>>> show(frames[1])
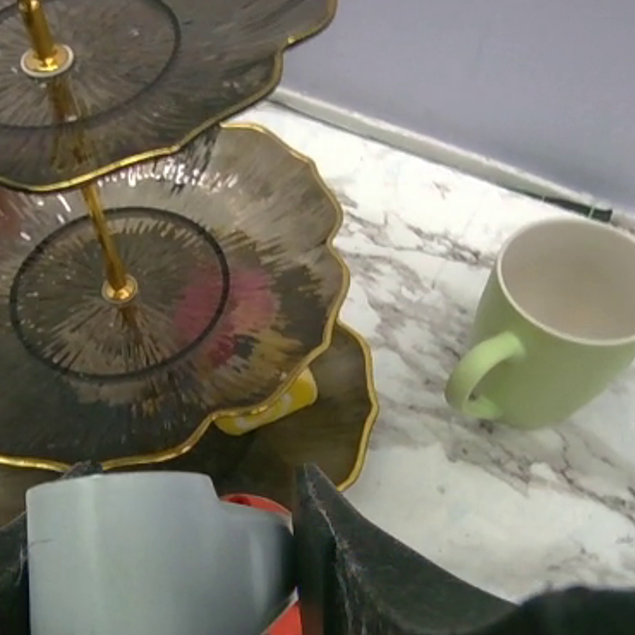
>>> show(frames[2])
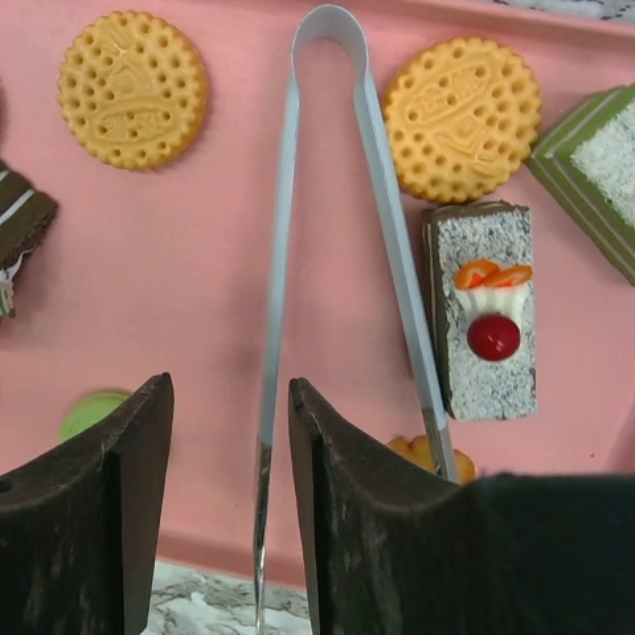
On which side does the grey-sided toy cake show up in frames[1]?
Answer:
left
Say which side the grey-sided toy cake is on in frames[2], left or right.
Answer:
right
